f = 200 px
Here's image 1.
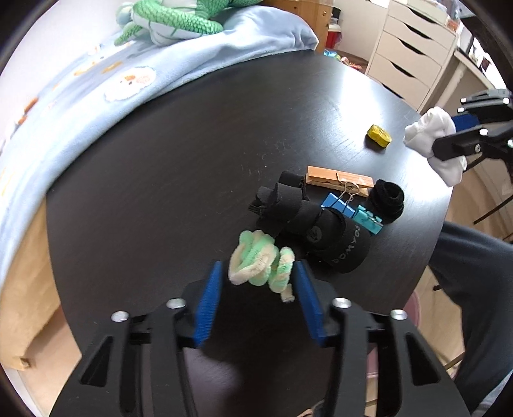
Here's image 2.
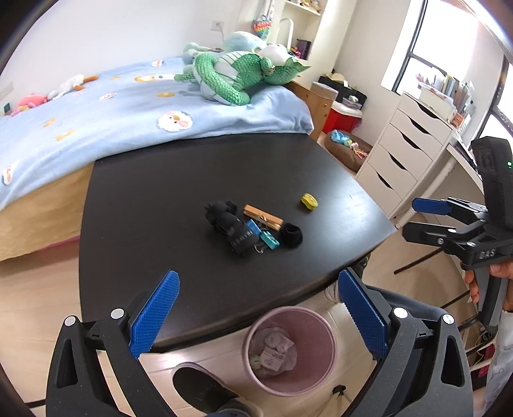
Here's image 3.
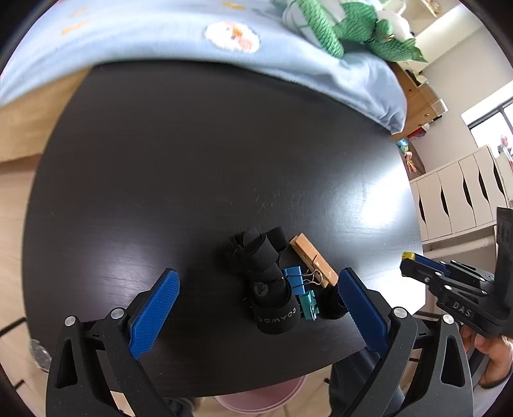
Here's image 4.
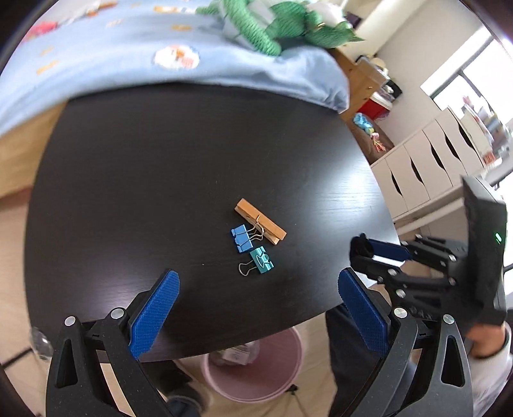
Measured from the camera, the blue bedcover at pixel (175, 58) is 9 in away.
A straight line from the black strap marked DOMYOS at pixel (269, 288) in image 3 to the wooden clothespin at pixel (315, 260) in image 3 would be 2 in long.
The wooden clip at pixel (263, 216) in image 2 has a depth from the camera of 12 in.
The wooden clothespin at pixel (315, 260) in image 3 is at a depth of 7 in.
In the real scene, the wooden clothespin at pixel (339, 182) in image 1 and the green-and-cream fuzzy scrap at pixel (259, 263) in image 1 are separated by 4 in, point to point.
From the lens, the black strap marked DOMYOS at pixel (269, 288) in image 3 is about 5 in away.
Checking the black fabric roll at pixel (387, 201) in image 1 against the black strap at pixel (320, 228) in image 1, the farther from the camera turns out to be the black fabric roll.
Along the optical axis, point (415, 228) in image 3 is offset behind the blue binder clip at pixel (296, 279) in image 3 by 5 in.
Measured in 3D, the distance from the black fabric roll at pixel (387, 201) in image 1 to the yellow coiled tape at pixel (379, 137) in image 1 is 4 in.
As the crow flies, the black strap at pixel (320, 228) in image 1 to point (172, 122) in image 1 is 8 in.
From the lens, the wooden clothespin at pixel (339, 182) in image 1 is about 6 in away.
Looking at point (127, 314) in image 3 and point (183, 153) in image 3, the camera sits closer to point (127, 314) in image 3.
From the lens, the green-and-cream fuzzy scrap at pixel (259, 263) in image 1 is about 4 in away.
